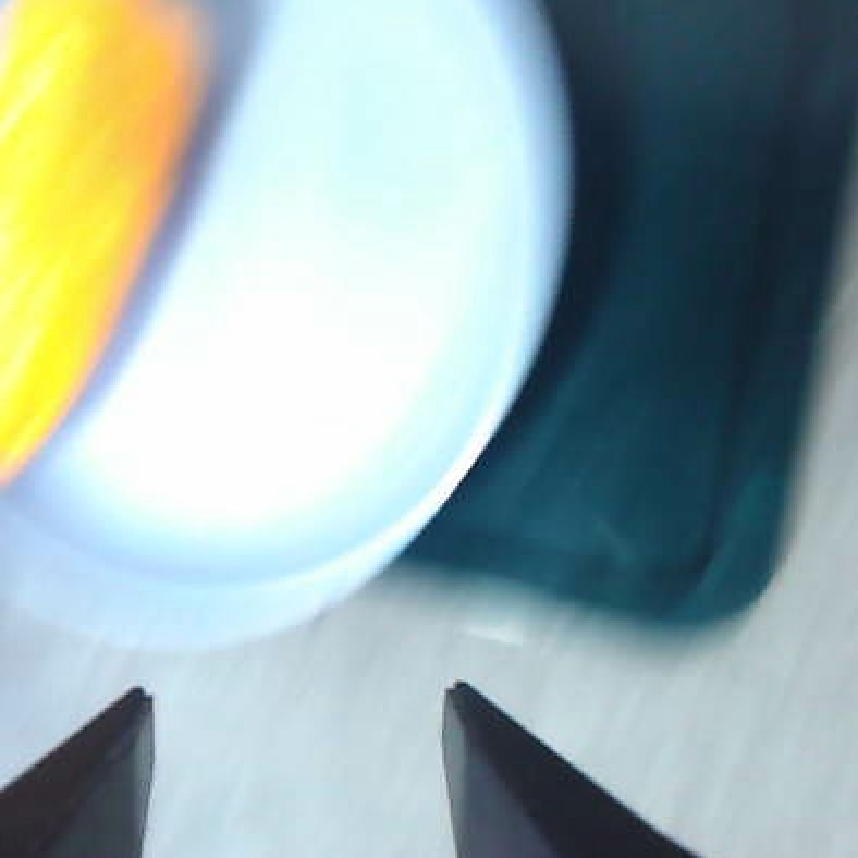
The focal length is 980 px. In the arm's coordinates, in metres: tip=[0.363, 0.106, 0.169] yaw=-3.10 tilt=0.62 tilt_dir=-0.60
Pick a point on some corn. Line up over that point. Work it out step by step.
Corn: pixel (92, 77)
Where the gripper would land: (564, 602)
Gap right in the image ≈ -0.090 m
Gap up in the image ≈ 0.118 m
Image right, in the arm's axes = (cos(yaw), sin(yaw)) = (cos(-3.10), sin(-3.10)) = (-0.999, -0.042)
Image up, in the arm's axes = (-sin(yaw), cos(yaw)) = (0.042, -0.999)
Move = gap right × image right + gap up × image up = -0.090 × (-0.999, -0.042) + 0.118 × (0.042, -0.999) = (0.095, -0.114) m
Target = tip + move = (0.363, 0.106) + (0.095, -0.114) = (0.458, -0.008) m
Distance to move = √(0.095² + (-0.114)²) = 0.148 m
Lined up before moving (within 0.02 m)? 0.148 ≥ 0.02, so no
